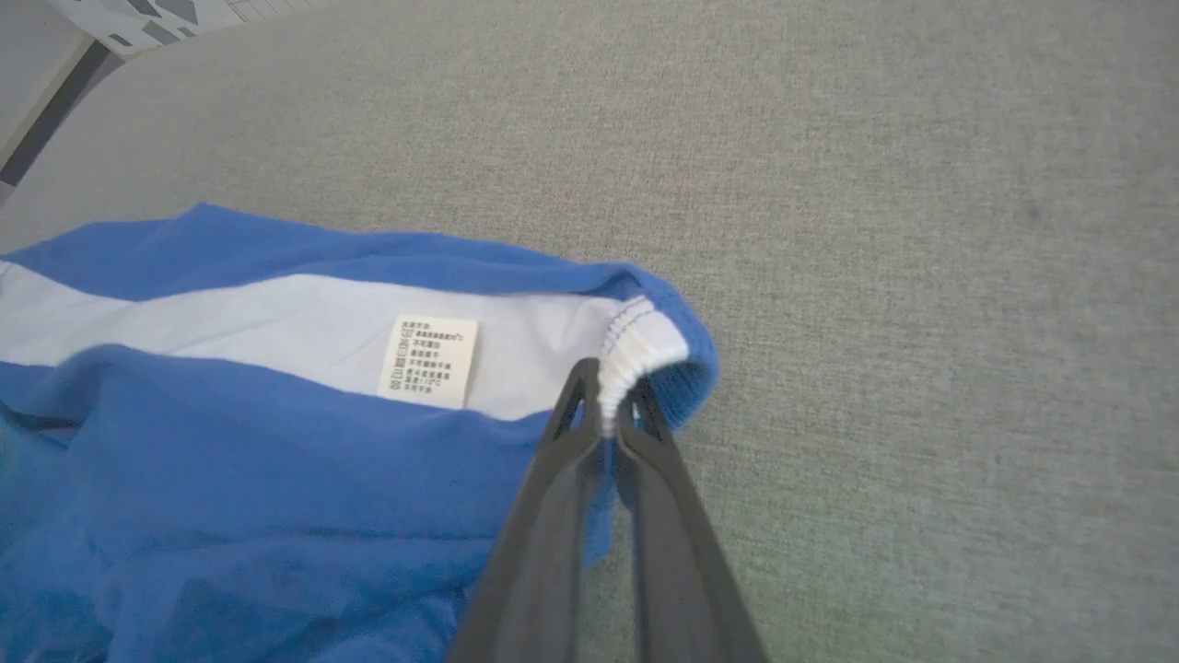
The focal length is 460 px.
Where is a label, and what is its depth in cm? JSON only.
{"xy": [430, 361], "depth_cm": 13.7}
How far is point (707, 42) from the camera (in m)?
0.18
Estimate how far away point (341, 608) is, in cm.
11.4
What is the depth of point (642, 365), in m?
0.09
